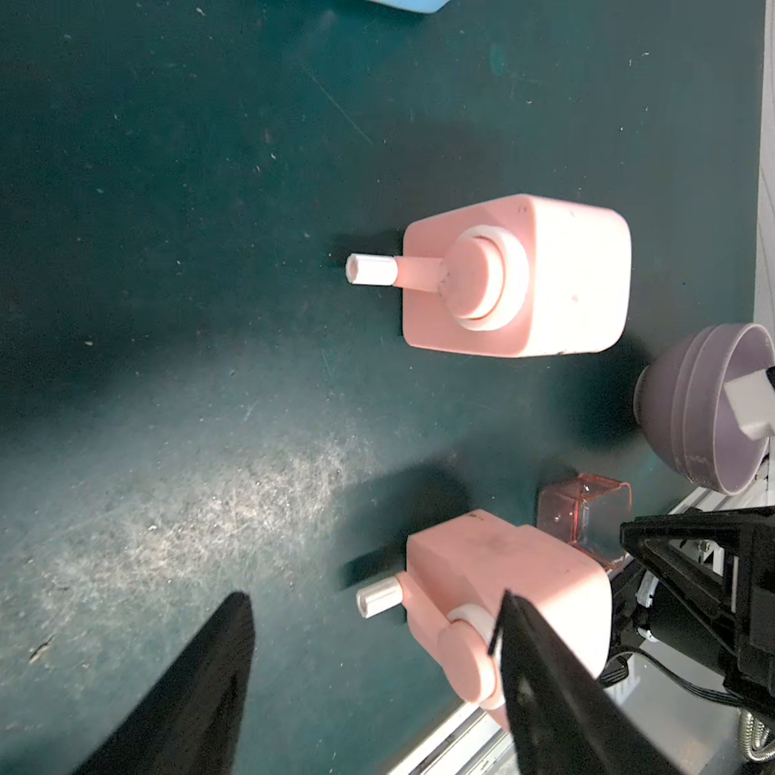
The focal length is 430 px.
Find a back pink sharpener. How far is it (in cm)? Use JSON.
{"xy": [513, 270], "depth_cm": 13.9}
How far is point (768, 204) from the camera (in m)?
0.470
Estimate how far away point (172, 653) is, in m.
0.166
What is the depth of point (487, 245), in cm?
14.3
